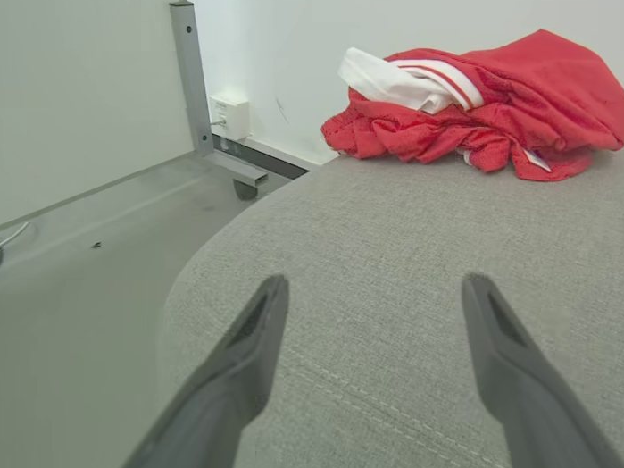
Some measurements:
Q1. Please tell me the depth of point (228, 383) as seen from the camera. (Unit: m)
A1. ~0.078 metres

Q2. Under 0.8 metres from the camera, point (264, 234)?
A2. Yep

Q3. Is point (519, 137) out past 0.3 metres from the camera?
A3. Yep

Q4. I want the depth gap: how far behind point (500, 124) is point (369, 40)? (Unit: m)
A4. ~0.479 metres

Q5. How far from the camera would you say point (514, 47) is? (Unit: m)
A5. ~0.408 metres

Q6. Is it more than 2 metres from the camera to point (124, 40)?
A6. Nope

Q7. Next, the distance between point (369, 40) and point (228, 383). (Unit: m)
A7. ~0.863 metres

